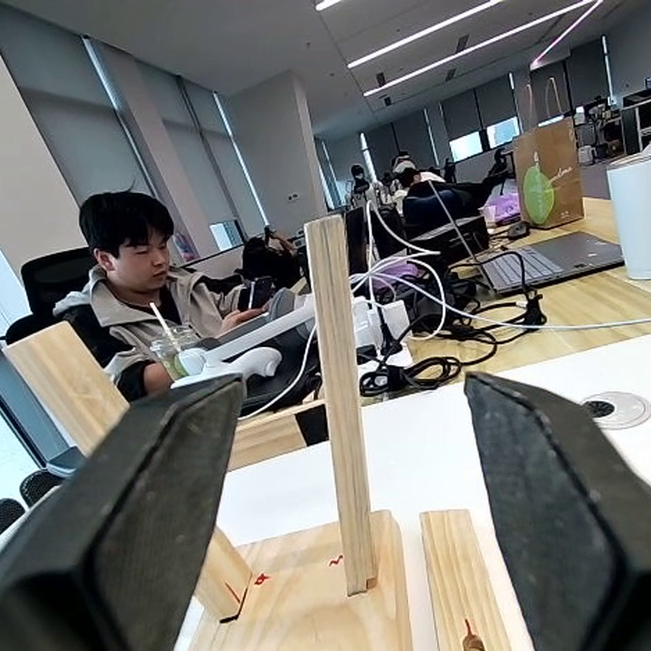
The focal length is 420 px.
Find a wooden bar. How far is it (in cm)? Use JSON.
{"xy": [340, 387], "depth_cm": 22.1}
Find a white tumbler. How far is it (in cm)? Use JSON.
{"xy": [646, 181], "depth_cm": 57.9}
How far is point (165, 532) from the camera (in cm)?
6.7
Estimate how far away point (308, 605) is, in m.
0.260
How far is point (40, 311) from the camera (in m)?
1.216
